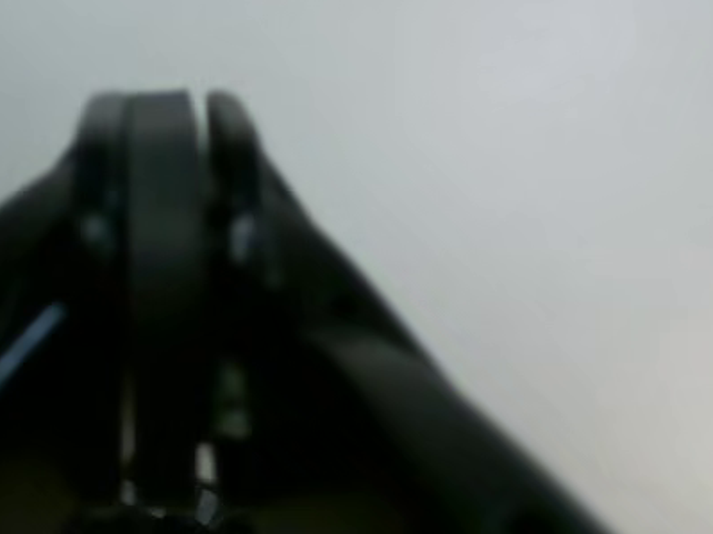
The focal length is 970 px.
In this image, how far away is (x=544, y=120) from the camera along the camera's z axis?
20.5 centimetres

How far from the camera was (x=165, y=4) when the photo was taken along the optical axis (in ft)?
0.61

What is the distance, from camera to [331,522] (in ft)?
0.26

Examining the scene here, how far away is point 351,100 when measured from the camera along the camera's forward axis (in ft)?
0.65

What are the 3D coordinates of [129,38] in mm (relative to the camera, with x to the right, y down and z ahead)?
(-45, -45, 186)

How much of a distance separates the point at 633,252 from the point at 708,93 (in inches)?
1.40

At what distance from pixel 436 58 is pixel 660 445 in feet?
0.29

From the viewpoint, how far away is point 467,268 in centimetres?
20.3

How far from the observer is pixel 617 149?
20.9 cm

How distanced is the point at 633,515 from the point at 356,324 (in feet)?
0.47

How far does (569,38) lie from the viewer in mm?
205

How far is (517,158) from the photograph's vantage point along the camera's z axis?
0.20 m

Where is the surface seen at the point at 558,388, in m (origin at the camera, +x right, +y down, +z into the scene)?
(0.038, 0.024, 0.208)

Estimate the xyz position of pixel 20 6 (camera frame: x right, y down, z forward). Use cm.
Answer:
(-6.6, -5.2, 18.1)

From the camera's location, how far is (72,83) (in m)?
0.18
